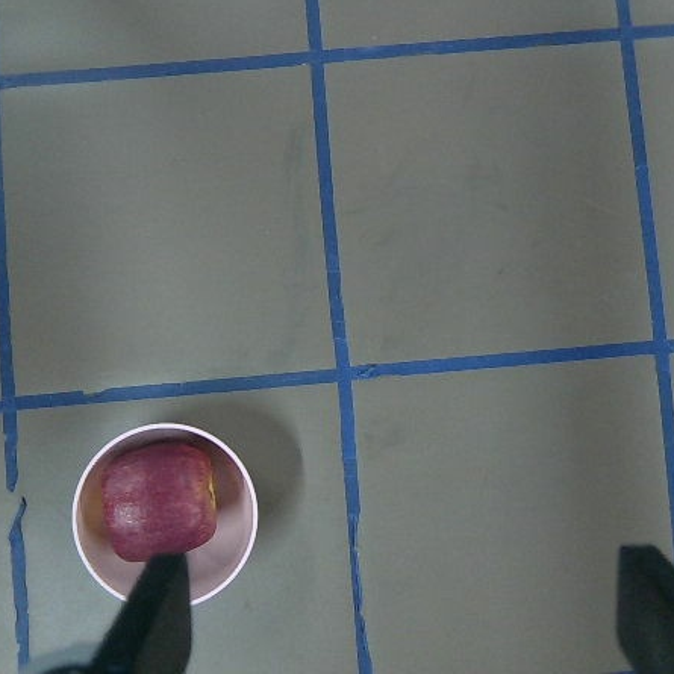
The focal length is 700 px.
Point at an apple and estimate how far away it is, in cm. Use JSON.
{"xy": [156, 485], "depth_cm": 45.7}
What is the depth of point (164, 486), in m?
0.457
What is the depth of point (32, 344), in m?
0.512
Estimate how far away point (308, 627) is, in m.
0.507
